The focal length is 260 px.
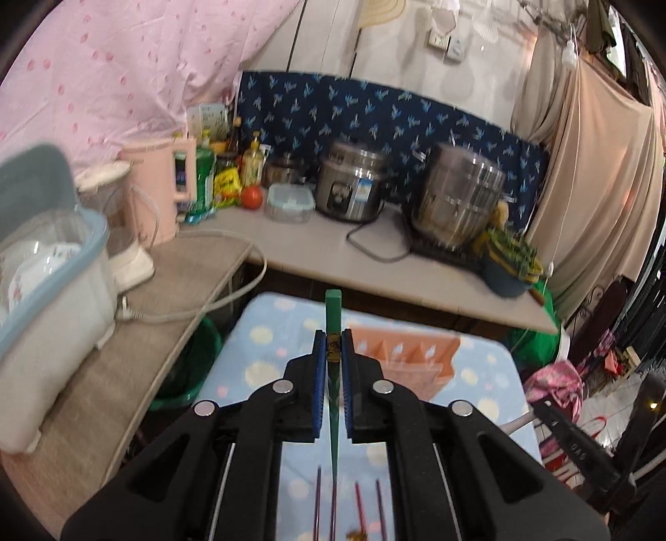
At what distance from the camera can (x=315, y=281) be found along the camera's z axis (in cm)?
67.6

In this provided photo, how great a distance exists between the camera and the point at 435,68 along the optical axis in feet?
2.590

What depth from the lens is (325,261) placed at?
648mm

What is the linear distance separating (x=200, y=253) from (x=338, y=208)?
0.460 metres

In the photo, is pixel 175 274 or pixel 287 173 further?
pixel 287 173

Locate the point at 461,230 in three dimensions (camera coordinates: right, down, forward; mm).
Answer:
(398, -123, 719)

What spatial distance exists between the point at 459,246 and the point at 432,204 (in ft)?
0.565

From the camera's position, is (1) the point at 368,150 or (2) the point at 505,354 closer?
(2) the point at 505,354

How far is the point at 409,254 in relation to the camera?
783 millimetres

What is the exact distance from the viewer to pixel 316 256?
0.659 meters

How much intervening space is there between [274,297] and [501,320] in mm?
633

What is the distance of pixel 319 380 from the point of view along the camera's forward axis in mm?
83

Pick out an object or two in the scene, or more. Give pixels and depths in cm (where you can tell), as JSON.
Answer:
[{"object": "dotted blue cloth", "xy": [267, 333], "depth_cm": 47.6}, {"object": "green chopstick", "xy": [334, 316], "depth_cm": 11.9}, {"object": "pink utensil holder", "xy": [410, 360]}]

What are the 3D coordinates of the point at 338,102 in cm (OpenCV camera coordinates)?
(2.2, -66.7, 85.9)

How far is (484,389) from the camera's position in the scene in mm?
435

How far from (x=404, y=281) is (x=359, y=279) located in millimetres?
130

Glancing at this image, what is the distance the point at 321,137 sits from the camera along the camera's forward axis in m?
0.966
